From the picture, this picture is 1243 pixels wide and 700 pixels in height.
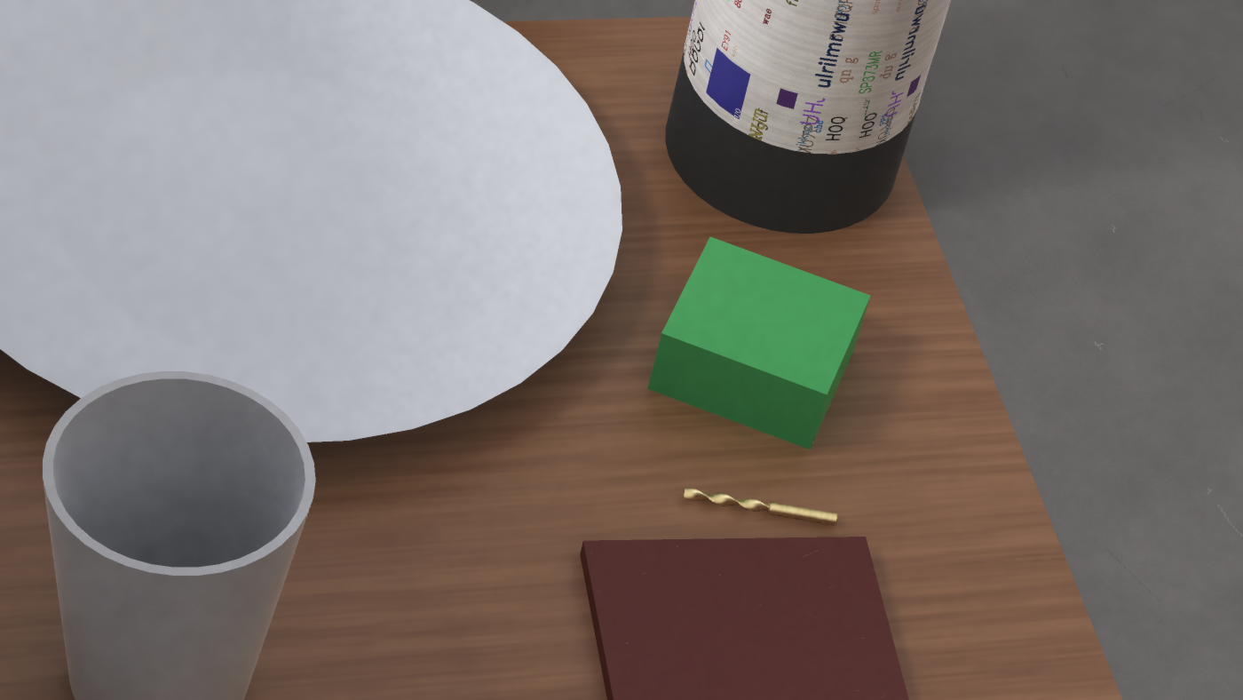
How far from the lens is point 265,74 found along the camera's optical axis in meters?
1.20

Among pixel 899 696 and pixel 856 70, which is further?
pixel 856 70

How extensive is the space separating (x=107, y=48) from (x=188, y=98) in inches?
1.37

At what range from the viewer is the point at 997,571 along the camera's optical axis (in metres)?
1.10

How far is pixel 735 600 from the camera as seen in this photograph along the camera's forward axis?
3.483ft

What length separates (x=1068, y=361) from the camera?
1.17 metres

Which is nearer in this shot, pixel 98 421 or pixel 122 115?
pixel 98 421

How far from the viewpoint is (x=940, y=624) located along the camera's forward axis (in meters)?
1.08

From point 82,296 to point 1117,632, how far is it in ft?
1.20

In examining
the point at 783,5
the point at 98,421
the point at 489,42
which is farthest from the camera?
the point at 489,42

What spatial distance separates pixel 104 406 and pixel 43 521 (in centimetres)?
9.8

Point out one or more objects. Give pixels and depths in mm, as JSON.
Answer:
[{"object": "block", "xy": [758, 342], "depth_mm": 1115}, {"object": "plate", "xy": [296, 202], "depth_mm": 1159}]

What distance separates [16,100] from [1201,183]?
0.45 m

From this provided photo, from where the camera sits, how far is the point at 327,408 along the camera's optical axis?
1079 mm

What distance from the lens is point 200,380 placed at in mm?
969

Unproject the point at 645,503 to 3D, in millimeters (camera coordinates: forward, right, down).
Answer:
(1094, 8, 51)

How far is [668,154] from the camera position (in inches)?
47.82

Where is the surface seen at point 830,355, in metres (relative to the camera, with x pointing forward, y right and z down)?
(1.116, 0.071, 0.002)
